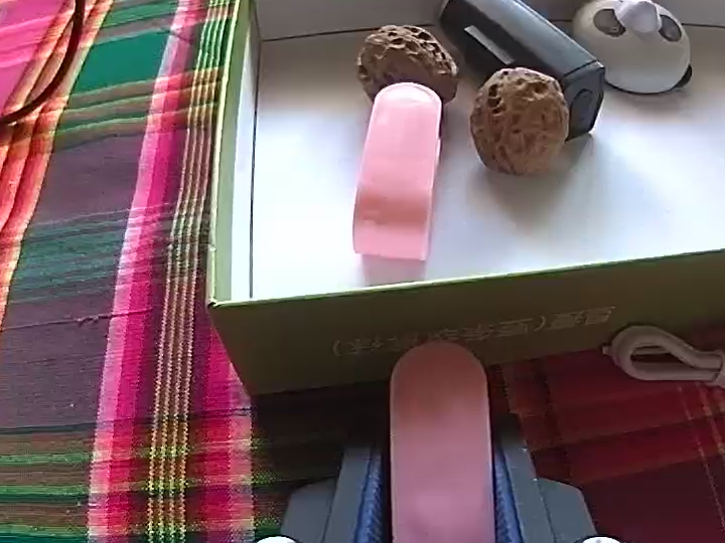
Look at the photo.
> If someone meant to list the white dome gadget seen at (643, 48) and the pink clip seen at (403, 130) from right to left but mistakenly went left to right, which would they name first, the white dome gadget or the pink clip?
The pink clip.
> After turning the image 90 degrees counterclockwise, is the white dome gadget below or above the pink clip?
Above.
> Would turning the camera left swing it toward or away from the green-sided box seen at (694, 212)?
Away from.
